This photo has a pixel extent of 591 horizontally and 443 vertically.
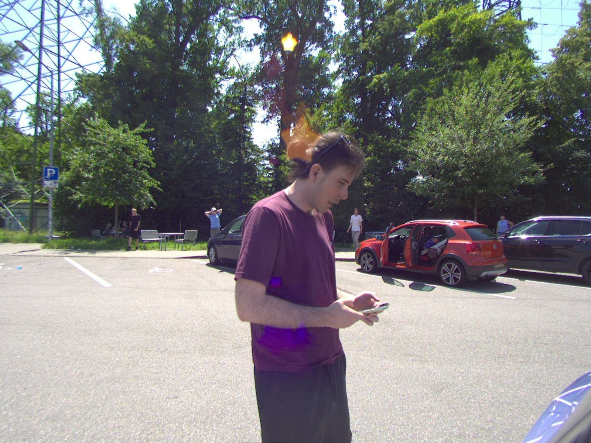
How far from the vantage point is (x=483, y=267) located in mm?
8185

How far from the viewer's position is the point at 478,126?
1750cm

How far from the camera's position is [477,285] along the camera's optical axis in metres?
8.50

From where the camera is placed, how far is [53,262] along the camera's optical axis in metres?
11.4

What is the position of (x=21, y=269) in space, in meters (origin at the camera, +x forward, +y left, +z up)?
(9.94, 7.79, -1.30)

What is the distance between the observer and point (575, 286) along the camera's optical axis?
8.69 m

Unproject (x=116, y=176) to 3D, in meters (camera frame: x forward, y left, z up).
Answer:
(17.49, 8.80, 2.14)

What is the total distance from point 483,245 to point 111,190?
16.5 m

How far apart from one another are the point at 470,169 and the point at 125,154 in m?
17.3

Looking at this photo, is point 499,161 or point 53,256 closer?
point 53,256

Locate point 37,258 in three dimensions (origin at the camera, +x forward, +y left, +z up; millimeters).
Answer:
(12440, 9134, -1263)

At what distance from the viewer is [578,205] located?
2182cm

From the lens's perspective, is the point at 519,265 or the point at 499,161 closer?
the point at 519,265

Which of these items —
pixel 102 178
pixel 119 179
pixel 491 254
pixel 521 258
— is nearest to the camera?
pixel 491 254

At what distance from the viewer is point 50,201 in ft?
96.1

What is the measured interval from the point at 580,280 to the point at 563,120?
55.0 ft

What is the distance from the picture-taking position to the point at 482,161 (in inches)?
673

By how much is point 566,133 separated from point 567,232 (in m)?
16.2

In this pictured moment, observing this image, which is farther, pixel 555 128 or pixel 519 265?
pixel 555 128

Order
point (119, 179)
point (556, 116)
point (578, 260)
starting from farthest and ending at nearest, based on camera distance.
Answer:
point (556, 116), point (119, 179), point (578, 260)

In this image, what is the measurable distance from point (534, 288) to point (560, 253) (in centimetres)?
182

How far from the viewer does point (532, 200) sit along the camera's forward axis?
819 inches

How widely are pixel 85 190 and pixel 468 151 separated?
59.1 feet
